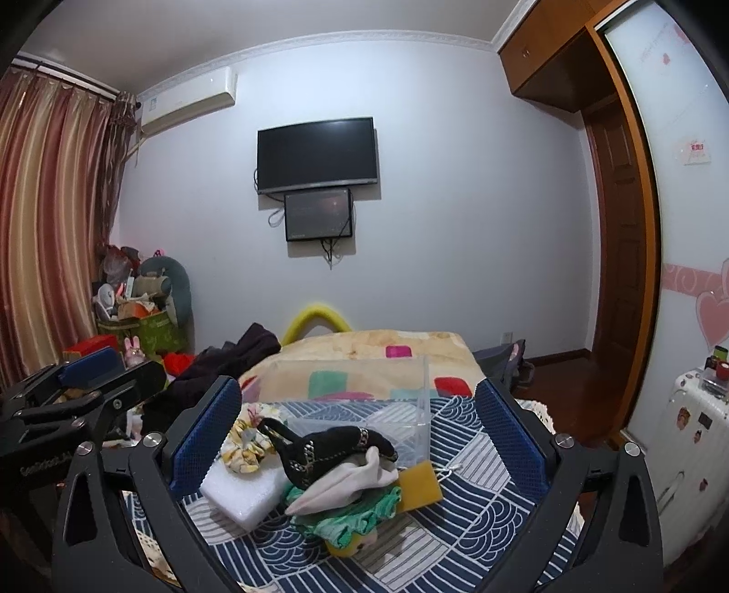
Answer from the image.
depth at the spot at x=329, y=312 (meters): 1.70
depth at the spot at x=540, y=288 (meters): 1.66
depth at the spot at x=233, y=488 (meters): 0.21
